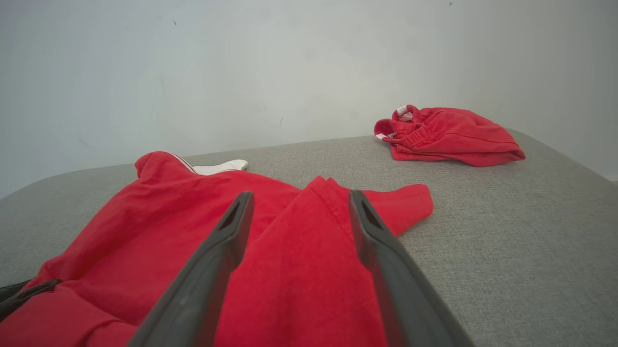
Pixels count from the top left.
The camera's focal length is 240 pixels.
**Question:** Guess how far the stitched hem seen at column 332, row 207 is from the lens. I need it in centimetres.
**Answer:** ~21.9 centimetres

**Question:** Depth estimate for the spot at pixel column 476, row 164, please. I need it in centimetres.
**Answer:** ~28.4 centimetres

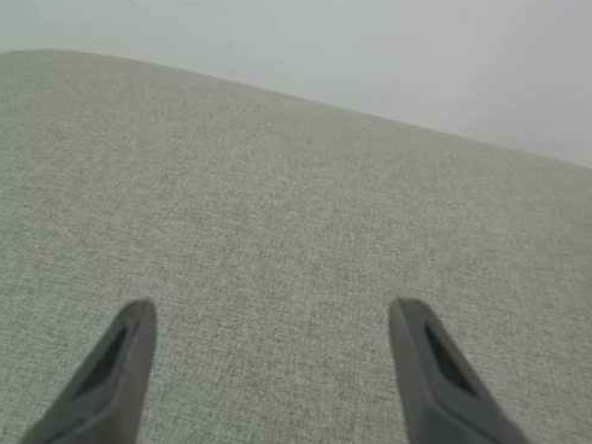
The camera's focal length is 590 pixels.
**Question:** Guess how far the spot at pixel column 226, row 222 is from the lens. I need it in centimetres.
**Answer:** ~26.7 centimetres

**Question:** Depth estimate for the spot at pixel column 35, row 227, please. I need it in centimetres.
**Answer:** ~24.4 centimetres

